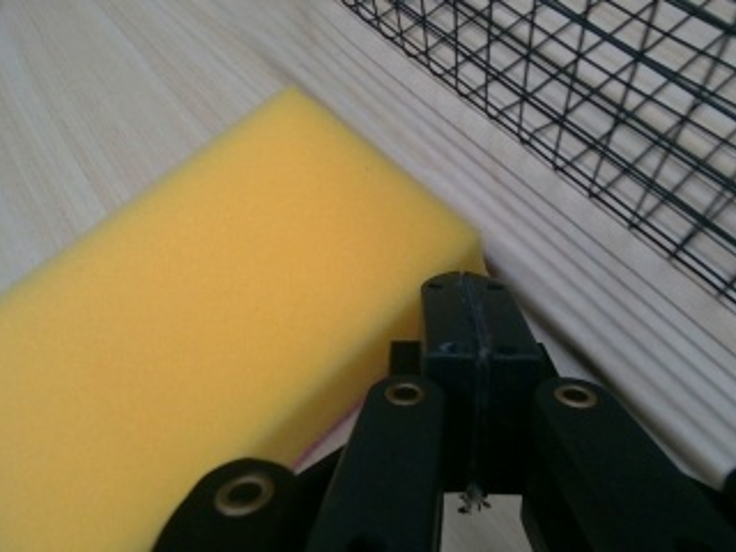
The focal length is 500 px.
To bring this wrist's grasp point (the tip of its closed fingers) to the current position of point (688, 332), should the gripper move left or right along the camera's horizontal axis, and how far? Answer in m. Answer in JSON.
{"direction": "right", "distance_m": 0.058}

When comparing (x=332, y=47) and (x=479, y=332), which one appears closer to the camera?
(x=479, y=332)

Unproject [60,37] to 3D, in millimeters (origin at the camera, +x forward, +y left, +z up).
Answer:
(211, 123, 96)

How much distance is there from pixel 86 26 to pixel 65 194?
0.085 meters

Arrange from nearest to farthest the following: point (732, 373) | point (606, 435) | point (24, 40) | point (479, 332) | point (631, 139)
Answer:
point (606, 435), point (479, 332), point (732, 373), point (631, 139), point (24, 40)

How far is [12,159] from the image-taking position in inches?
7.29

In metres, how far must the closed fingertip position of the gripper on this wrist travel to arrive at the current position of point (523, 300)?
0.026

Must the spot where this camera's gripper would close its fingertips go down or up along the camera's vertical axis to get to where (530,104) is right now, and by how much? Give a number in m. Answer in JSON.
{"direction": "up", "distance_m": 0.062}

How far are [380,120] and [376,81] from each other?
0.056ft

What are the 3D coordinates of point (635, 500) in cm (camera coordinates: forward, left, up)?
(4.9, -2.8, -2.3)

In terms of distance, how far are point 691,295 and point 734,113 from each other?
60mm

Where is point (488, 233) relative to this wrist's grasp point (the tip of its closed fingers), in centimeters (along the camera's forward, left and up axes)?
(2.4, -1.5, 2.0)

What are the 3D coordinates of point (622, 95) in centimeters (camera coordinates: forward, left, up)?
(14.5, -7.7, 5.5)

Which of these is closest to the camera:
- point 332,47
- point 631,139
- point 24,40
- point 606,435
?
point 606,435

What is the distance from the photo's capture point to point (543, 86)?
5.98 inches

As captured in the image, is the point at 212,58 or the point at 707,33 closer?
the point at 707,33

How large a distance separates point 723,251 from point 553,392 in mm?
83

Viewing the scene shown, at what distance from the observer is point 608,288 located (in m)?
0.121

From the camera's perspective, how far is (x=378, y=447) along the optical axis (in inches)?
2.39

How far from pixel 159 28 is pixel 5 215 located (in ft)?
0.294

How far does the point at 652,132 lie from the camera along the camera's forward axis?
0.137 meters

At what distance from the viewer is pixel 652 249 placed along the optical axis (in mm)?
123

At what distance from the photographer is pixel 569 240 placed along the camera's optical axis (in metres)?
0.129

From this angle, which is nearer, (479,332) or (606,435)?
(606,435)

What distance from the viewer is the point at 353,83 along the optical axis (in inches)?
6.65

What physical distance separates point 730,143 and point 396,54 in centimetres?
10.7

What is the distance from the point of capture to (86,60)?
20.2 cm
